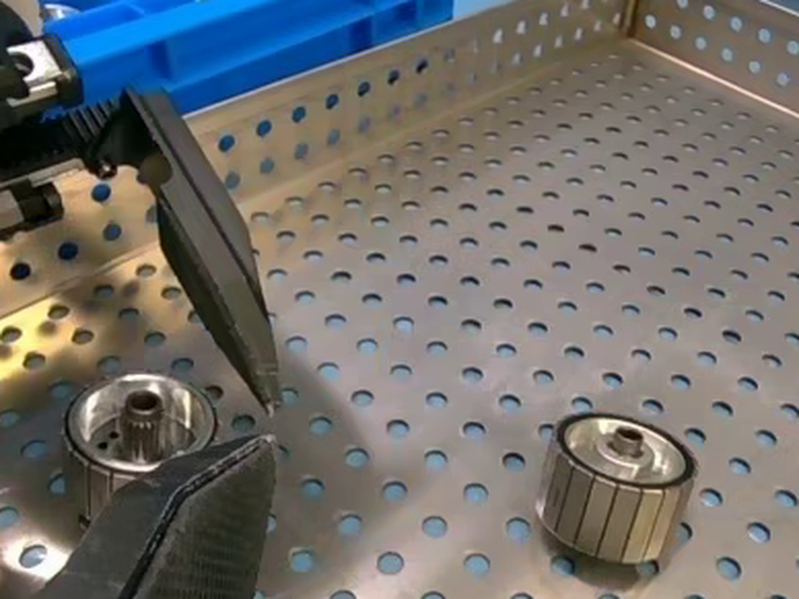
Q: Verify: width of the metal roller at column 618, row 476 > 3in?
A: Nope
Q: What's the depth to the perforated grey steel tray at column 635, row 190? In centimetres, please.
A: 33
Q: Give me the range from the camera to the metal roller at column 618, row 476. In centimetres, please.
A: 19
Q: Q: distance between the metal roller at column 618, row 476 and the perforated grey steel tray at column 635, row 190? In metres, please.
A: 0.17
